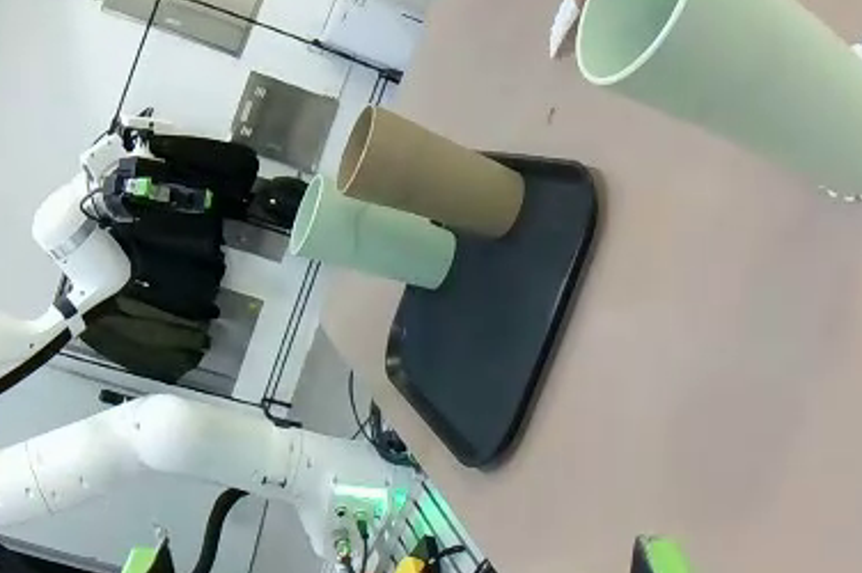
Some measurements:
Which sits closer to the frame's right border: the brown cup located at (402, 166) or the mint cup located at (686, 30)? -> the mint cup
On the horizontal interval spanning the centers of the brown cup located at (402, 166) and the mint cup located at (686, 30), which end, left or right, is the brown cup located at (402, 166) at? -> left
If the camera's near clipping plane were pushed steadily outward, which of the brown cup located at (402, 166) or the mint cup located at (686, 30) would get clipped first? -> the mint cup
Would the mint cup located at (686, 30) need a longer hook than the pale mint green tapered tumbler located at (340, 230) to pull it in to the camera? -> no
